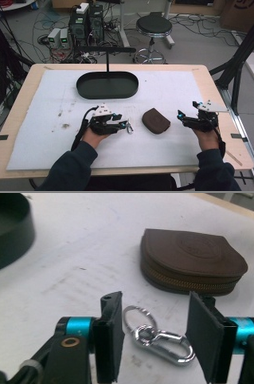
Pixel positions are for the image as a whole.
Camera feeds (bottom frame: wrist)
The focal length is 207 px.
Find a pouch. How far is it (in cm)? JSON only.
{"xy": [192, 259], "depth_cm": 19.9}
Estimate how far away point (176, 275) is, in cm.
18.7
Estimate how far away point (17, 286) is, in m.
0.176
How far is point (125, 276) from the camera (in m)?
0.209
